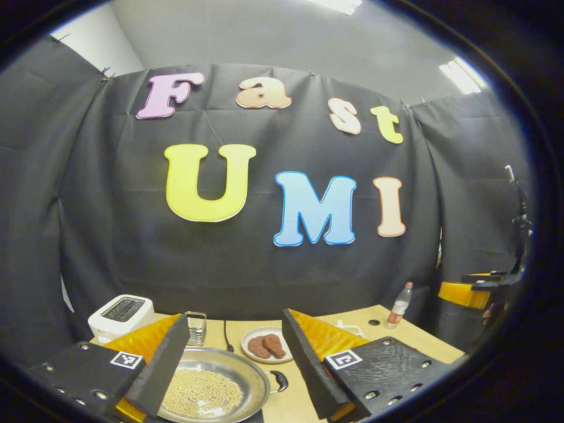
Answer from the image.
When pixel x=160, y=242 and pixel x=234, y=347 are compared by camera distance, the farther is pixel x=160, y=242.
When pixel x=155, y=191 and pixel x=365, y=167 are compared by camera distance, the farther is pixel x=365, y=167.
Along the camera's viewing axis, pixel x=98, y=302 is 49.7 cm out.
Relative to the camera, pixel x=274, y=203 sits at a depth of 73.5 cm.
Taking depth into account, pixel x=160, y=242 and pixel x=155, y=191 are 21.5 cm apart.
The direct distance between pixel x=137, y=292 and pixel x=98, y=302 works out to 24.7 cm.
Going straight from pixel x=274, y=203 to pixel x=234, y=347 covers 60.1 cm.
